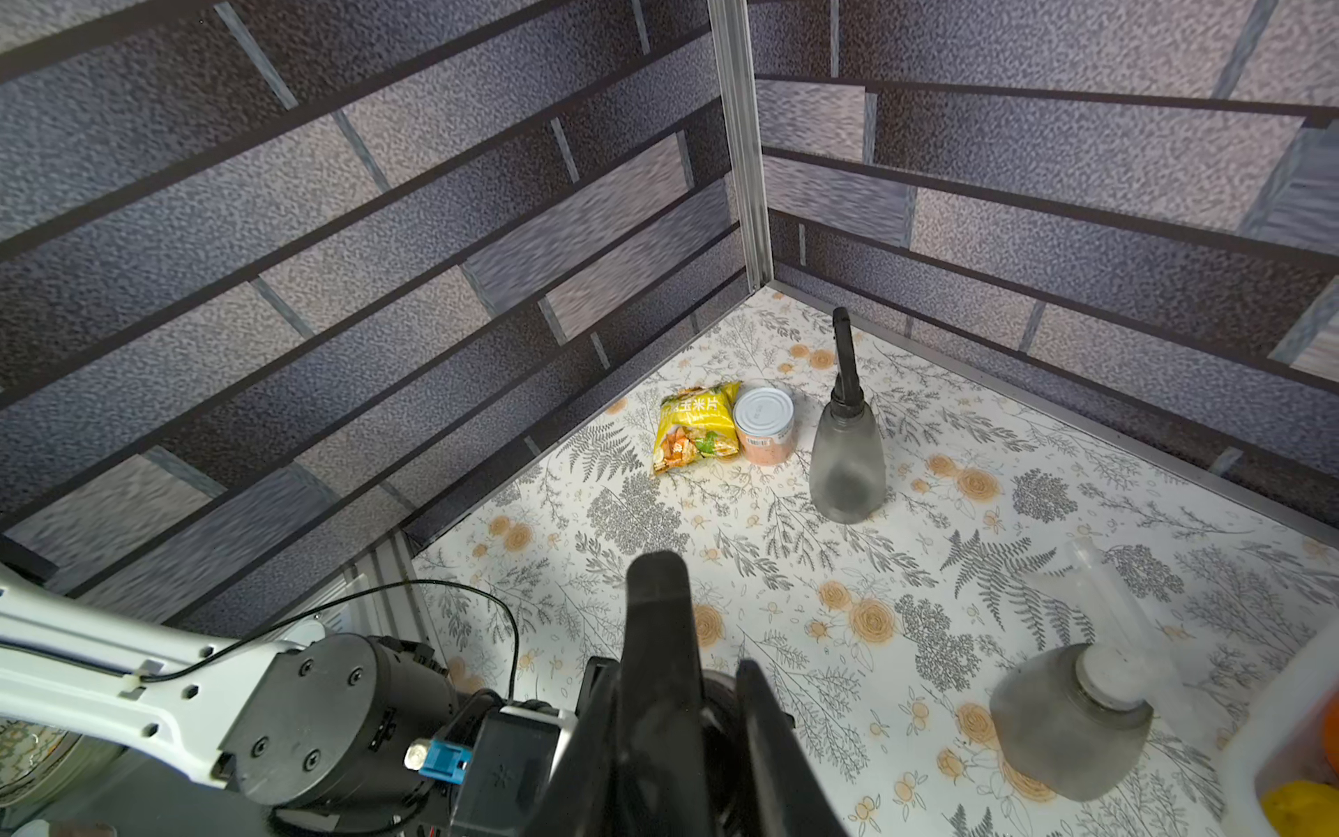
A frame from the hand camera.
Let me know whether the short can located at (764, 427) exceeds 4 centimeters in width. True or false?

true

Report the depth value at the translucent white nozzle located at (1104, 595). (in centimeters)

25.5

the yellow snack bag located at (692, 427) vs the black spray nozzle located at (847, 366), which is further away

yellow snack bag

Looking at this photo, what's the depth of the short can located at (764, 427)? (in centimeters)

57.1

